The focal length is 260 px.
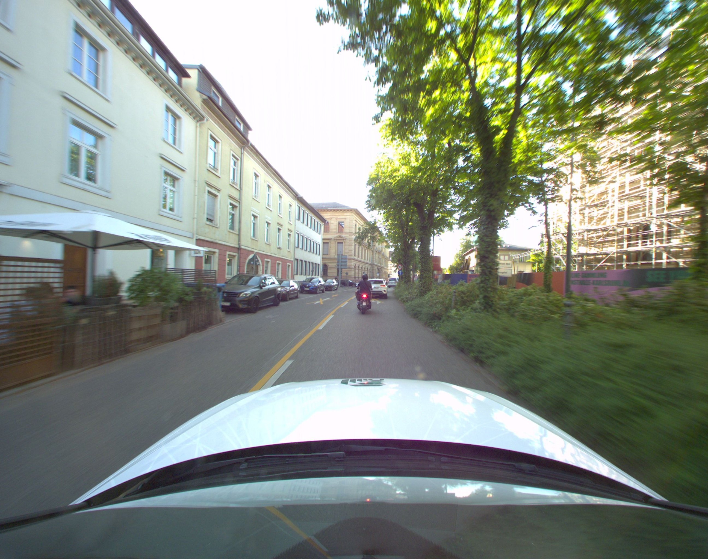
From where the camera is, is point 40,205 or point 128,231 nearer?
point 128,231

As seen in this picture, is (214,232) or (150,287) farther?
(214,232)

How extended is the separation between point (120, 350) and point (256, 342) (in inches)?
99.5

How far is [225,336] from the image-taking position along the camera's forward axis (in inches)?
279

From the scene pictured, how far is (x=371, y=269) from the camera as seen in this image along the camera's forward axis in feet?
258

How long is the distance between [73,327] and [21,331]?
23.2 inches

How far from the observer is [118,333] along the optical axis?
5209 millimetres

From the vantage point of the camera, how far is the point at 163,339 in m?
6.37

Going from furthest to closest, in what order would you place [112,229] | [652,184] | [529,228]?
[529,228] > [652,184] > [112,229]

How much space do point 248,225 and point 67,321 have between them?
686 inches

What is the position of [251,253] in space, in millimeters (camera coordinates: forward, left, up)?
(21208, 8557, 1958)

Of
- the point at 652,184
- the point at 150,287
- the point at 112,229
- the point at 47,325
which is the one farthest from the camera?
the point at 652,184

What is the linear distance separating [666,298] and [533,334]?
2674mm

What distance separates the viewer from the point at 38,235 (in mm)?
6481

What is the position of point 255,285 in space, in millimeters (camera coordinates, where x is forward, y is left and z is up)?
(12050, 4701, -354)

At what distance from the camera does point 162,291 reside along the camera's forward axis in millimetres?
6581

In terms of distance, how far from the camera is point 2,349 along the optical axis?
3575 millimetres

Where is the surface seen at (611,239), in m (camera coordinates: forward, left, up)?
(23.01, -21.89, 3.28)

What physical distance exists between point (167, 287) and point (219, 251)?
39.4ft

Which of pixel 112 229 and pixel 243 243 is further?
pixel 243 243

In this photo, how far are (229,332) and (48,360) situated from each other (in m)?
3.69

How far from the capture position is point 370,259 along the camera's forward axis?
77663 millimetres

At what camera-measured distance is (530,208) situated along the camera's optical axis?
1340cm
